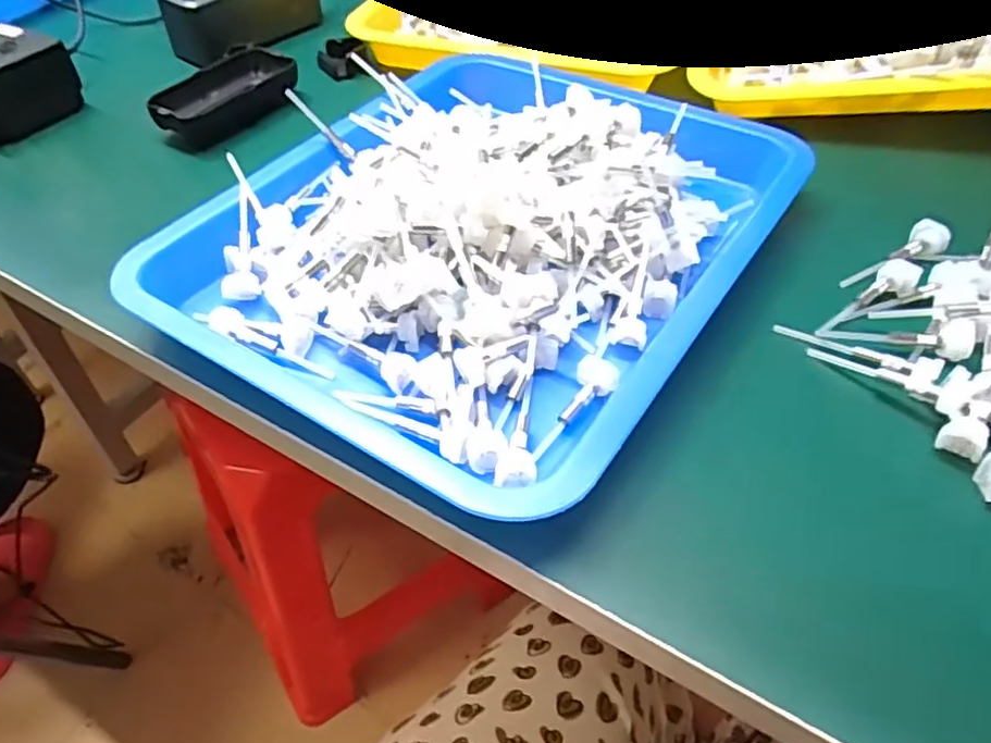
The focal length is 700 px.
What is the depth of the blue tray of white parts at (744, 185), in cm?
37.4
